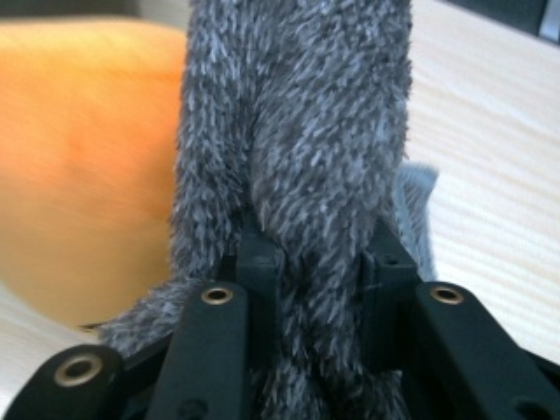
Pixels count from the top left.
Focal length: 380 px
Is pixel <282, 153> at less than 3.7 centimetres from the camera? no
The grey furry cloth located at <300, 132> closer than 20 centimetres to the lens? yes
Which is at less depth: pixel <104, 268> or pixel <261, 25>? pixel <261, 25>
